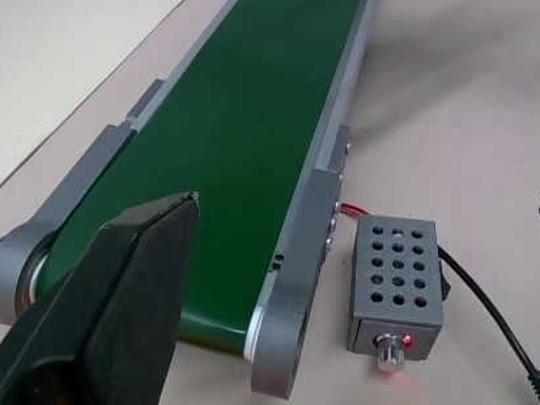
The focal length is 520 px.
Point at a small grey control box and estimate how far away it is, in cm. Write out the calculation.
Location: (396, 275)
Edges: (392, 370), (403, 218)
Span in pixels = √((403 − 392)² + (370 − 218)²) = 152 px
True span ≈ 6.5 cm
Depth = focal length × true span ÷ span in pixels = 520 × 6.5 ÷ 152 = 22.2 cm
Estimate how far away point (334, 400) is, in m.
0.209
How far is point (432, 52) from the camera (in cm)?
43.0
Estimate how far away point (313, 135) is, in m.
0.235
